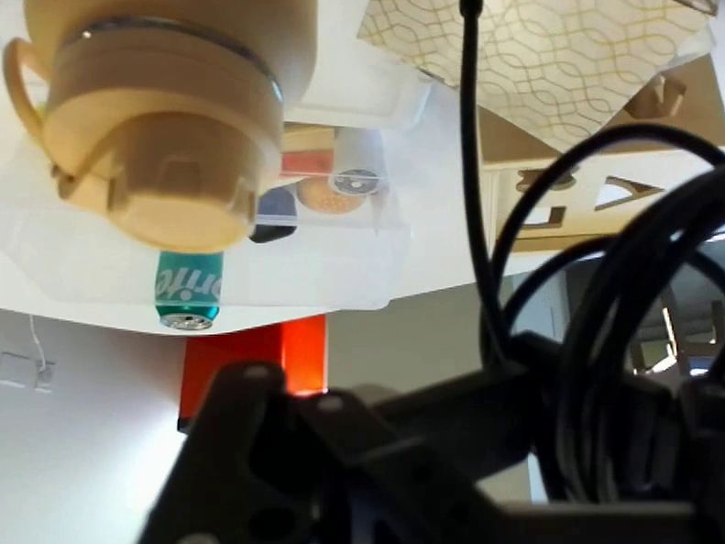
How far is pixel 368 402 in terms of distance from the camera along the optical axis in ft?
0.412

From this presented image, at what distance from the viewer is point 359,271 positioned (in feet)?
2.396

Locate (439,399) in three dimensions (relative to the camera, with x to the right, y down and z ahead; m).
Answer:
(0.014, 0.024, 0.123)

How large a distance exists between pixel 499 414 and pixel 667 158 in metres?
0.327

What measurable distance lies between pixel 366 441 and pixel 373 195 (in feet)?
1.650

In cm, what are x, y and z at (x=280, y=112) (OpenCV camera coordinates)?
(-2.6, -5.1, 21.5)

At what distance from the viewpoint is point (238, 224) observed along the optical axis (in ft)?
0.636

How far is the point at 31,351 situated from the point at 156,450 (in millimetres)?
873

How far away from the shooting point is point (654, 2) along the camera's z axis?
0.275 meters

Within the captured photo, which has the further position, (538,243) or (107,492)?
(107,492)

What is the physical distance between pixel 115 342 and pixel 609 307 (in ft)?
12.187

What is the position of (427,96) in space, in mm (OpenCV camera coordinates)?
(54, -146, 561)

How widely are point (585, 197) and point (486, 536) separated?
41.1 centimetres

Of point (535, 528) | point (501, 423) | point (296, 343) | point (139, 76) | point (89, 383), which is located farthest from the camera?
point (89, 383)

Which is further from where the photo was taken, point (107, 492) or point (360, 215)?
point (107, 492)

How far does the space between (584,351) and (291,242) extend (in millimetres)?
614

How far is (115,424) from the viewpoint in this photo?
3463 millimetres

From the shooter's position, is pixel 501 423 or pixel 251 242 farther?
pixel 251 242

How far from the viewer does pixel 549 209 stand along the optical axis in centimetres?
49.1

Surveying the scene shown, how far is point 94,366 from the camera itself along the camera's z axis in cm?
344.3

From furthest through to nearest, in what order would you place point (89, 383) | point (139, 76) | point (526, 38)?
point (89, 383), point (526, 38), point (139, 76)

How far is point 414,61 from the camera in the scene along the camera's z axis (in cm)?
34.6

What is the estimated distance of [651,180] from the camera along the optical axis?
438mm
